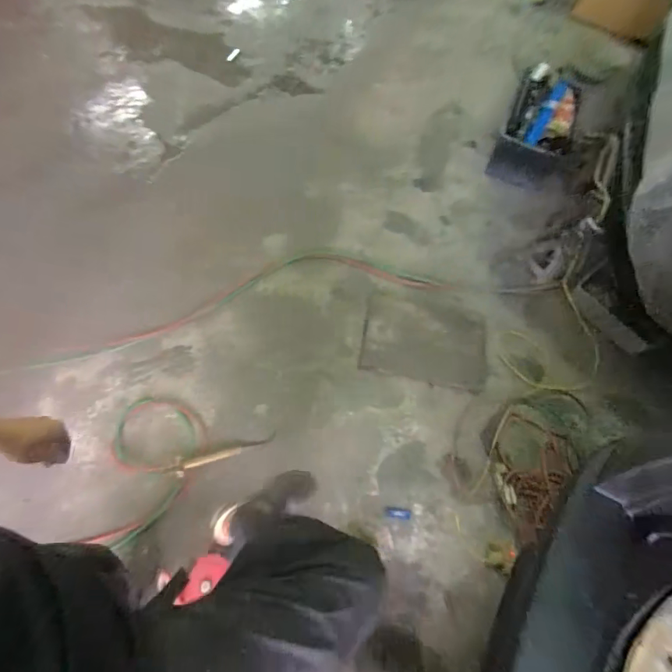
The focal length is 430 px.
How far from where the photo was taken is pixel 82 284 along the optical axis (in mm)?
1736

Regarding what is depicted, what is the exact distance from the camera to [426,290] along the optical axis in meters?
1.668

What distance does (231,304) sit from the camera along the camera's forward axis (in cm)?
159.8

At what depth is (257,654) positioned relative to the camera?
1.679 ft

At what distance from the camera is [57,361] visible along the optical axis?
143.5 cm

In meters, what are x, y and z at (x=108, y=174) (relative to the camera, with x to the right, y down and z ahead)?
(-1.104, -0.776, 1.932)

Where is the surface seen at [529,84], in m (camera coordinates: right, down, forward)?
(0.865, -1.150, 2.010)

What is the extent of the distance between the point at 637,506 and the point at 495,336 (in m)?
0.979

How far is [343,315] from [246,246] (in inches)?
21.17

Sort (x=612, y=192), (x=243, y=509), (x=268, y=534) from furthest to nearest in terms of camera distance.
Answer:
(x=612, y=192) → (x=243, y=509) → (x=268, y=534)

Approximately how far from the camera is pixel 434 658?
4.191 ft

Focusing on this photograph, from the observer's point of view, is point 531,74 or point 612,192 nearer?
point 612,192

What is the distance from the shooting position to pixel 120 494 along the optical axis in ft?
3.986

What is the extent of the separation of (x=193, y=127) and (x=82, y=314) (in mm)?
1202

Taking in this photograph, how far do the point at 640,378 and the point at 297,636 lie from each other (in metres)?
1.639

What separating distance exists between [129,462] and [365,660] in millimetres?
908

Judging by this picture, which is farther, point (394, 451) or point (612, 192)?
point (612, 192)

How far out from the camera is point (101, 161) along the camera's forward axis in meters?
1.928

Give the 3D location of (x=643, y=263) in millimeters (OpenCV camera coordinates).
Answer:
(917, -224, 1398)

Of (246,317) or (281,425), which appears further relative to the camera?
(246,317)

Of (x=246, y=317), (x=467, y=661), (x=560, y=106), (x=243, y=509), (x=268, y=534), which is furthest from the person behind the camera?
(x=560, y=106)

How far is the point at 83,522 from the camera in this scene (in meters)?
1.168

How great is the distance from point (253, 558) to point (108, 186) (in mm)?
1940
